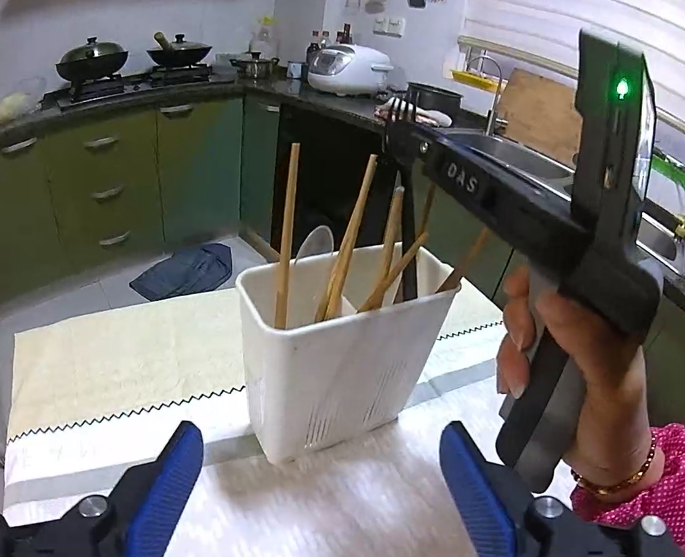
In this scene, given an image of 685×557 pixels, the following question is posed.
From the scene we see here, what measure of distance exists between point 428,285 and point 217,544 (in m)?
0.25

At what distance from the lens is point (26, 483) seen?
0.22 m

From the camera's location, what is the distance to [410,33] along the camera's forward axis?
1484 millimetres

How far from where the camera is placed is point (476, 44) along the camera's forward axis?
1337mm

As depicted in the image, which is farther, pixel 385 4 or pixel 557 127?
pixel 385 4

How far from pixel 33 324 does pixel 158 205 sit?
0.75 metres

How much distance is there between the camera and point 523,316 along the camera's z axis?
0.564 ft

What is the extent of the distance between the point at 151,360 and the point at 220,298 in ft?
0.40

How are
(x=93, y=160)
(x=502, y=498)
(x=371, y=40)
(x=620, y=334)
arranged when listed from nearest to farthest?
1. (x=502, y=498)
2. (x=620, y=334)
3. (x=93, y=160)
4. (x=371, y=40)

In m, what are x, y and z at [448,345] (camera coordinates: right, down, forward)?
(0.124, 0.076, 0.446)

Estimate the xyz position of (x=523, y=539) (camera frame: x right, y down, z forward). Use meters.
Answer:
(0.041, 0.055, 0.066)

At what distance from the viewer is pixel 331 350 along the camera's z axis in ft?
0.74

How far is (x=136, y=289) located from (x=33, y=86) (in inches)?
41.82

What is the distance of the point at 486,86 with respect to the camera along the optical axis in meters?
1.34

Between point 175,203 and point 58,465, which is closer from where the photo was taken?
point 58,465

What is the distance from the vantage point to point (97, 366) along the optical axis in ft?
1.12

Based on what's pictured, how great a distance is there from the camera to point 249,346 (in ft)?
0.78

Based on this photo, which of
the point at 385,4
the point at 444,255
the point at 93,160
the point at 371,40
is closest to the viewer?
the point at 444,255

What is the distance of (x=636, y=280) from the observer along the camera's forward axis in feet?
0.36

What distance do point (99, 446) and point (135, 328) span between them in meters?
0.15

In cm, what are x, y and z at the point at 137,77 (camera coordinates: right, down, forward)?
(-95.3, -100.6, 154.0)

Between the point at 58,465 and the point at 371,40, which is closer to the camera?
the point at 58,465

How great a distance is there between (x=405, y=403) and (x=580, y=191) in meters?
0.26
